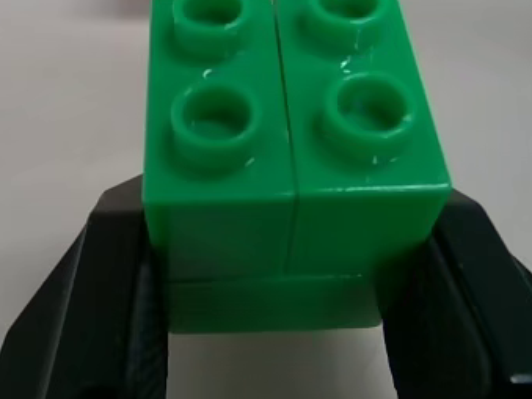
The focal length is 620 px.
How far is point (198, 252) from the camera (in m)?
0.074
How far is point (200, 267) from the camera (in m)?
0.077
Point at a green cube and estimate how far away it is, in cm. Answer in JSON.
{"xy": [217, 178], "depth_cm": 6.8}
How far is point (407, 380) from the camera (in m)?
0.078
